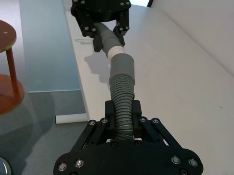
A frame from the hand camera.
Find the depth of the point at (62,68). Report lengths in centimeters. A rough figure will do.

116 cm

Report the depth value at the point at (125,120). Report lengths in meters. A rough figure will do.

0.16 m

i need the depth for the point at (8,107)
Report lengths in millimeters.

1091 mm

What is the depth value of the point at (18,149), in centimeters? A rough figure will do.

97 cm

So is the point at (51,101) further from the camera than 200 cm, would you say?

No

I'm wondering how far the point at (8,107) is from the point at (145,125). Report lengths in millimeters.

1196 mm

